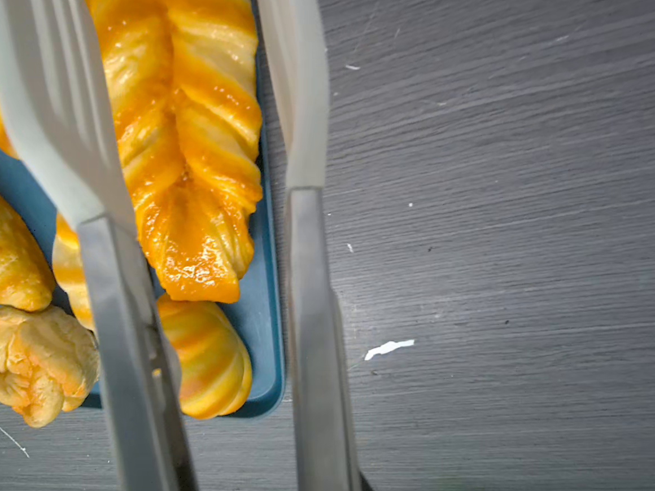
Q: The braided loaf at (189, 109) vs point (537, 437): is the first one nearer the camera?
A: yes
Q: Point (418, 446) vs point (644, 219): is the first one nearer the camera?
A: no
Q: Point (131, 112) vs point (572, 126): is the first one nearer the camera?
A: yes
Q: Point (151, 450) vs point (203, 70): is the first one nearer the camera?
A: yes
